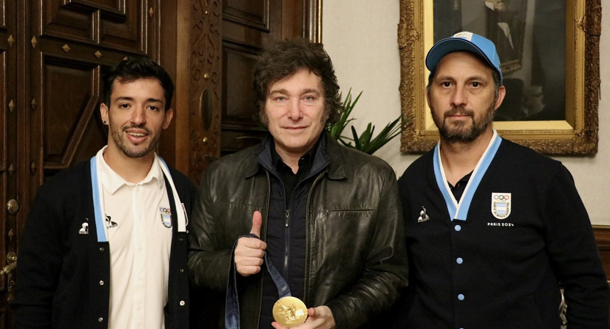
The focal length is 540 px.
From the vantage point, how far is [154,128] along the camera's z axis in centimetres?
204

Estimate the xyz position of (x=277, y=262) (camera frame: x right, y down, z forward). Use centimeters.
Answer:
(-9, 33, 181)

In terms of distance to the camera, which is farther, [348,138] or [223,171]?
[348,138]

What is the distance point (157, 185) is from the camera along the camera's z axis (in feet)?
6.77

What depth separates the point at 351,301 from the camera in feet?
5.71

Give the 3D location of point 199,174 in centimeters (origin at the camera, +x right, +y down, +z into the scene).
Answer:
(-60, 6, 306)

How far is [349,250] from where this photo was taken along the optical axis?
1.83m

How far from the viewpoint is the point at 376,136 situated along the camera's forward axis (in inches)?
149

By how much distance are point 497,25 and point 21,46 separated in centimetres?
268

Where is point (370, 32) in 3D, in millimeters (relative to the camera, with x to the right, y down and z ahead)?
(460, -931, 3814)

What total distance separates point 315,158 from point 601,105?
2.19 metres

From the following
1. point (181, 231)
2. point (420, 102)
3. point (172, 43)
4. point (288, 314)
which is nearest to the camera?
point (288, 314)

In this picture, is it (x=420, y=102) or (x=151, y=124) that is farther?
(x=420, y=102)

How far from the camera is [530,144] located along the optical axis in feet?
11.1

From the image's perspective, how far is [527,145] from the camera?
11.1 ft

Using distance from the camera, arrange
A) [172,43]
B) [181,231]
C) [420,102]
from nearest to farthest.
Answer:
[181,231], [172,43], [420,102]

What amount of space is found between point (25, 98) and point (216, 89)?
3.67 feet

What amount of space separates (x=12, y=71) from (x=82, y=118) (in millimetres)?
390

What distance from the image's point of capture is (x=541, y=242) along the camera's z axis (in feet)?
6.04

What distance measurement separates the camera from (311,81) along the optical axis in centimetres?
189

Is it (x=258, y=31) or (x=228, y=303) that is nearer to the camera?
(x=228, y=303)

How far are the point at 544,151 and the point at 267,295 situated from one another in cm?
228

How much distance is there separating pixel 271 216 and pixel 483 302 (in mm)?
763
